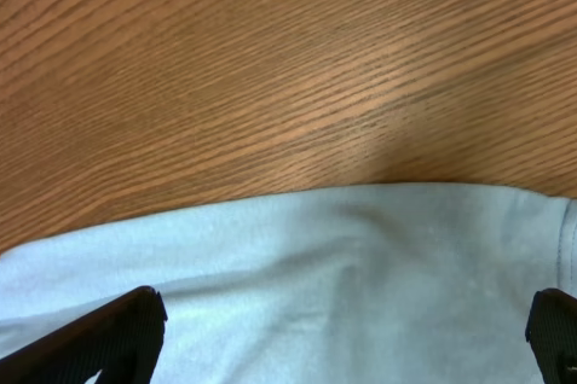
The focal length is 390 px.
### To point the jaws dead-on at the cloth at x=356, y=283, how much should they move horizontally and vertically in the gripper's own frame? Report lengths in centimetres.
Right: 0.5 centimetres, then down: 8.7 centimetres.

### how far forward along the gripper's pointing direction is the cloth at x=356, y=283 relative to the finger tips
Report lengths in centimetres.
10.8 centimetres.

